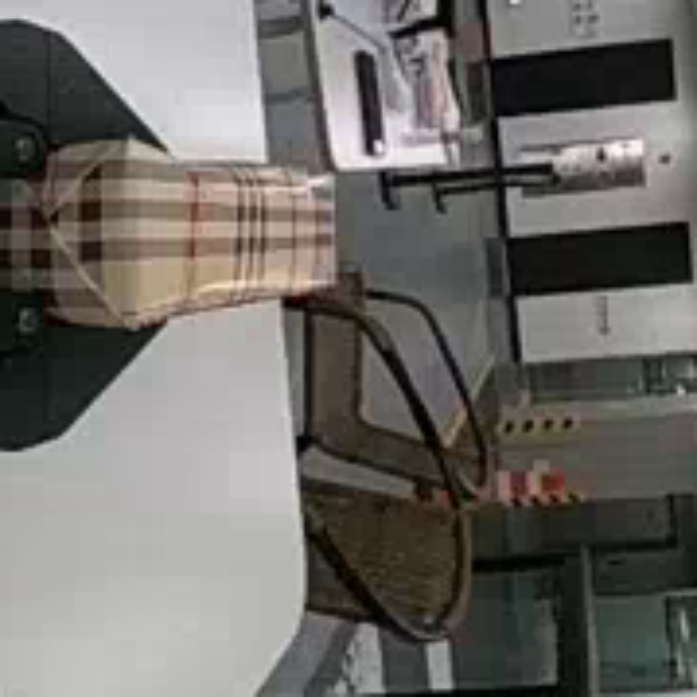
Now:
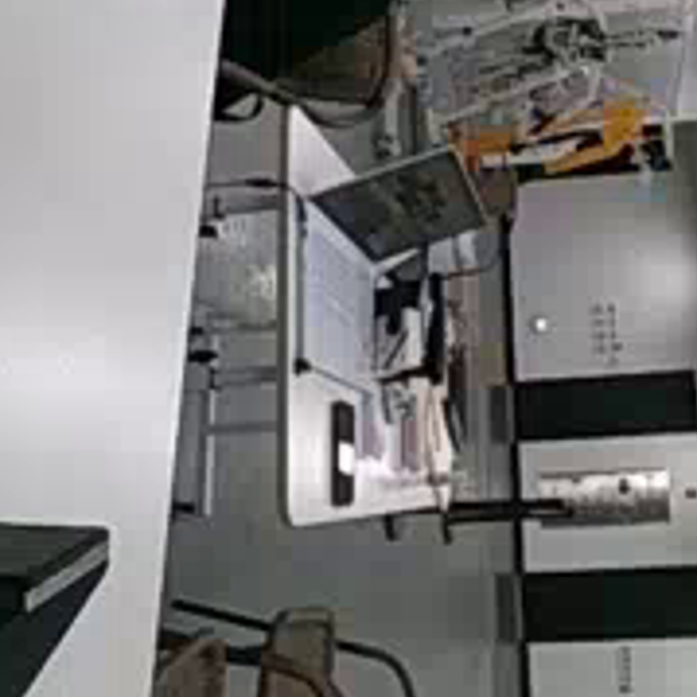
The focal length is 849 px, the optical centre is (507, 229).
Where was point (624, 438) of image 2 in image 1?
[600, 109]
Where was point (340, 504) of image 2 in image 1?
[373, 154]
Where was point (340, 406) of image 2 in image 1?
[362, 57]
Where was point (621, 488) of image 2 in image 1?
[598, 156]
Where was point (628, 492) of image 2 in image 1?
[605, 160]
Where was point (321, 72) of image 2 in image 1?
out of view
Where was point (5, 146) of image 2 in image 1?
out of view
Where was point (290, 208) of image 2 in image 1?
out of view
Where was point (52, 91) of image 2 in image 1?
out of view
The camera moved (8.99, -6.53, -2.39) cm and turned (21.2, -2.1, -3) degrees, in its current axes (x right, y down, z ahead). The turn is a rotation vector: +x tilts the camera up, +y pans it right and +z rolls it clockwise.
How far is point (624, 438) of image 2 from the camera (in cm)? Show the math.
In image 1: (600, 109)
Lens distortion: small
With the camera's turn undone = (600, 109) rotated by (-21.2, 2.1, 3) degrees = (632, 434)
Parallax in x = 632 − 624 = 8 px, too small to triangulate
Estimated depth ≈ 845.6 cm
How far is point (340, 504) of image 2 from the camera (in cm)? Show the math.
In image 1: (373, 154)
Lens distortion: small
With the camera's turn undone = (373, 154) rotated by (-21.2, 2.1, 3) degrees = (397, 468)
Parallax in x = 397 − 340 = 57 px
Pixels from centre = 397 − 507 = -110 px
Depth = (focal length × move right − pixels from centre × move ahead) ÷ parallax = (849 × 8.99 − (-110) × (-2.39)) ÷ 57 = (7632.51 − 262.9) ÷ 57 = 7369.61 ÷ 57 = 129.3 cm
